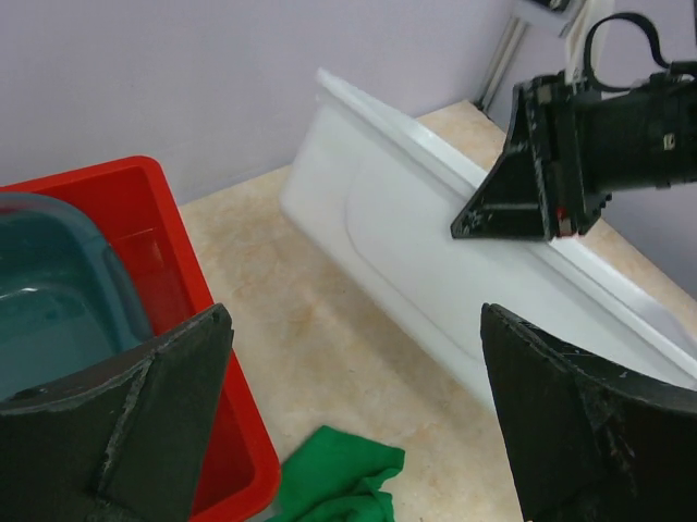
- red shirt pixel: red shirt not found
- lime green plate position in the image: no lime green plate in view
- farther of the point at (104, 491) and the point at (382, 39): the point at (382, 39)
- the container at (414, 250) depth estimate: 35.9 centimeters
